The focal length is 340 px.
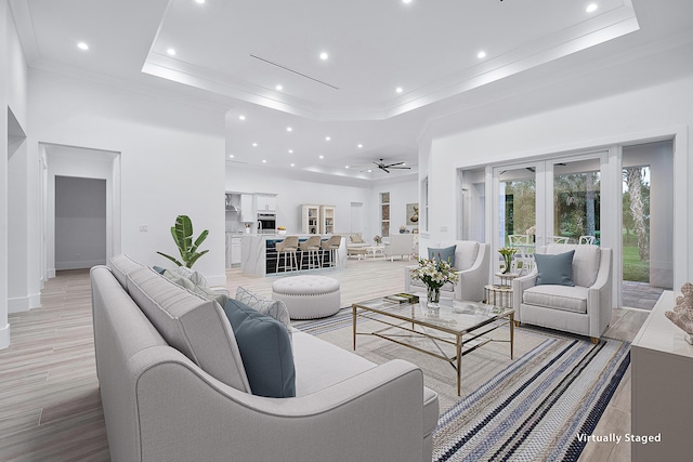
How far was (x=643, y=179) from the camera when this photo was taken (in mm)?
4316

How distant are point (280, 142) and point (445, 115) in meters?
4.00

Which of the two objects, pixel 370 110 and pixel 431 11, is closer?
pixel 431 11

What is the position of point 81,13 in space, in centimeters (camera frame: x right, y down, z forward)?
(-271, -223, 353)

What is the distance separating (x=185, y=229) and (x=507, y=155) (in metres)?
5.10

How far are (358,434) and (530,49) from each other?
5.12 metres

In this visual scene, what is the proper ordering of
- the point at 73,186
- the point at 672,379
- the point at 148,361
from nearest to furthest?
the point at 148,361
the point at 672,379
the point at 73,186

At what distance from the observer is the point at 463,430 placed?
182cm

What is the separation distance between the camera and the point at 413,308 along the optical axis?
288 cm

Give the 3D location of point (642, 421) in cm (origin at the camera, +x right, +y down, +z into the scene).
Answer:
(111, 71, 129)

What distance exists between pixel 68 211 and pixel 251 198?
4540mm

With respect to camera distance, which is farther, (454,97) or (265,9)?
(454,97)

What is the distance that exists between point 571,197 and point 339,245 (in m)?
5.05

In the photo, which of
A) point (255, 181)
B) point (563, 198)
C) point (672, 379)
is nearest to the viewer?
point (672, 379)

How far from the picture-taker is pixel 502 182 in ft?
18.5

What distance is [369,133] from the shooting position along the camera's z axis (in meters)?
7.63

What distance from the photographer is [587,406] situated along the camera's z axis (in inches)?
80.4

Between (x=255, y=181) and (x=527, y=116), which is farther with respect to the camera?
(x=255, y=181)

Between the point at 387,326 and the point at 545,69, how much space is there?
400cm

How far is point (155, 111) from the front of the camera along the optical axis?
531cm

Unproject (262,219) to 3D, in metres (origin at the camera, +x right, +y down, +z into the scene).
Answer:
(-2.68, -0.38, 10.99)

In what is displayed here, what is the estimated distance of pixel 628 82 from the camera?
13.9 feet

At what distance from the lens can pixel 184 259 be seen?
5230mm
